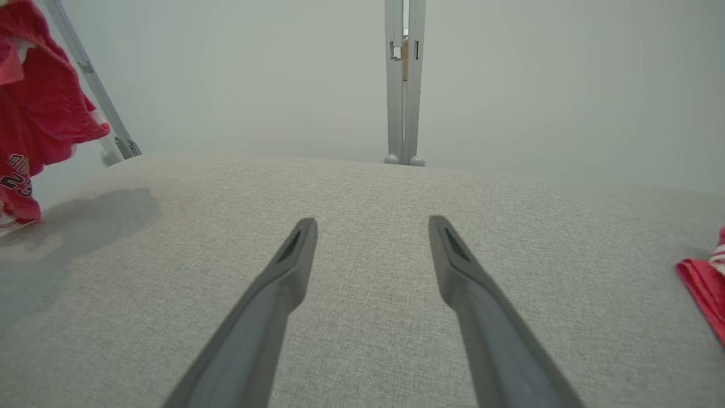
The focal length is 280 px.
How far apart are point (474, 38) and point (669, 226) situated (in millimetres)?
446

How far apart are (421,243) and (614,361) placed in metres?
0.163

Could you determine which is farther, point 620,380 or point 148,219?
point 148,219

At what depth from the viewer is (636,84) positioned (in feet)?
1.635

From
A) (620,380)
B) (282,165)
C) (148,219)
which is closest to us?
(620,380)

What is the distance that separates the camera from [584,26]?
47.8 cm

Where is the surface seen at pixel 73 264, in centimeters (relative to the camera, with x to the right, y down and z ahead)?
(-31.4, 6.7, 29.2)

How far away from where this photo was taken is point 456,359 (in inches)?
7.50

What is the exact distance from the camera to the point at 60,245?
0.322 m

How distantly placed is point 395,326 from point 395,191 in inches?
7.25

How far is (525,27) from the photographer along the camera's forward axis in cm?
50.6

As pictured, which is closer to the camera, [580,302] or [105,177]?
[580,302]

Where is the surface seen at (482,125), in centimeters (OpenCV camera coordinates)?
(27.5, -17.5, 62.9)

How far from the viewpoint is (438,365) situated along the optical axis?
189 millimetres

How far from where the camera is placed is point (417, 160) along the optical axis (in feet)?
2.395

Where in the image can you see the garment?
(34, 114)

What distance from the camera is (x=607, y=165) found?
59.5 centimetres

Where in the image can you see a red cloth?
(702, 283)

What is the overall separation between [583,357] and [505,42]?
55.3 cm
